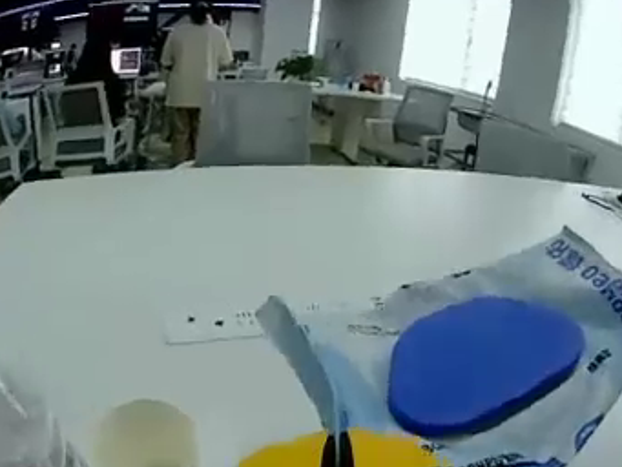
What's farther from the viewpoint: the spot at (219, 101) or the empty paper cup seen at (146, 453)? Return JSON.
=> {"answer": "spot at (219, 101)"}
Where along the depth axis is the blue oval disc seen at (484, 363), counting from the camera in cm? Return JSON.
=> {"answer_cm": 14}
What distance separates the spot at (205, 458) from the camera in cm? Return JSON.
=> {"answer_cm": 26}
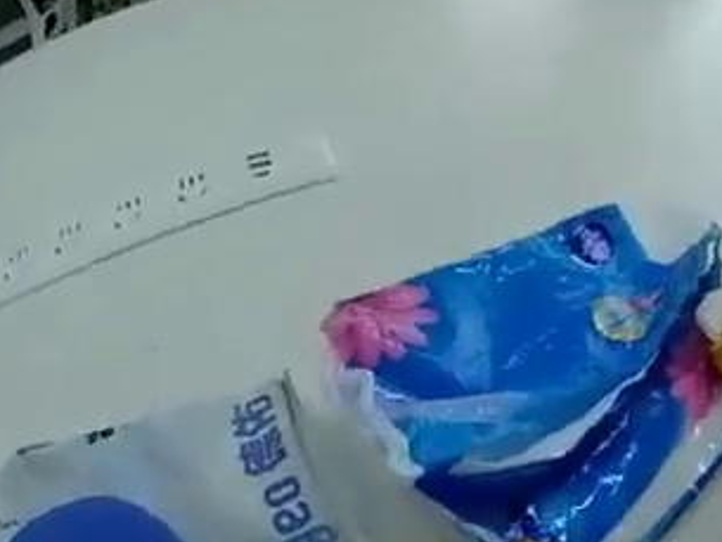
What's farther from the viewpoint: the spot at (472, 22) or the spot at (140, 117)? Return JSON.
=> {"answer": "spot at (472, 22)"}
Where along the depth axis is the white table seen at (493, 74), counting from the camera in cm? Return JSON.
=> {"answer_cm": 36}
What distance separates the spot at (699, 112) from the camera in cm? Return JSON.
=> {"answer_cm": 32}
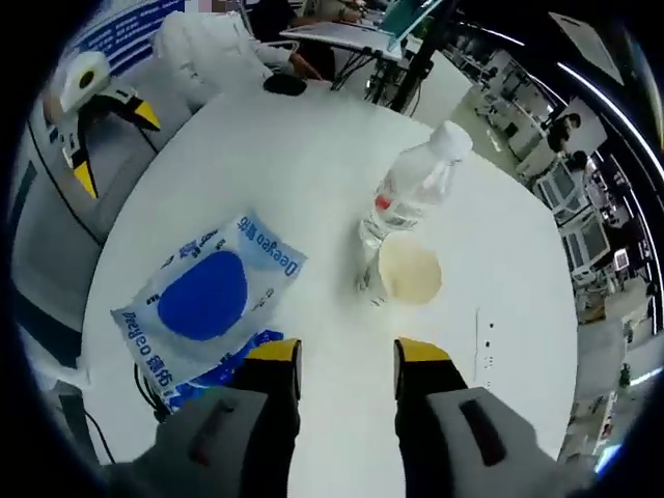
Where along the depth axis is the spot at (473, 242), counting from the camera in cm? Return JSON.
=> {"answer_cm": 35}
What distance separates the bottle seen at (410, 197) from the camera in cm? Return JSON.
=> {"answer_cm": 19}
